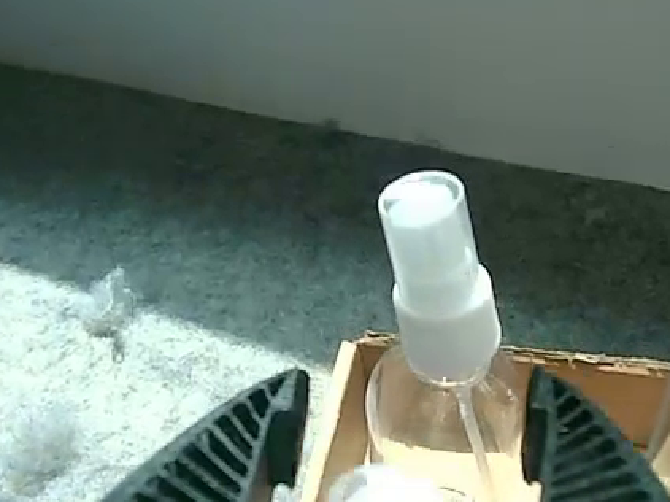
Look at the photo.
I want to know how far the cardboard box at [342, 394] is from the point at [265, 242]. I need it in cm. Roughly is fine. 14 cm
What's the distance from my viewpoint to the cardboard box at [342, 394], in cm? Roughly is fine. 24 cm
What's the z-distance of the point at [80, 45] from the camera, in cm? Roughly is fine. 48 cm
is the point at [364, 447] behind the point at [134, 221] depth-wise
Answer yes or no. no
Given the point at [505, 313] and the point at [416, 202], return the one farther from the camera. the point at [505, 313]
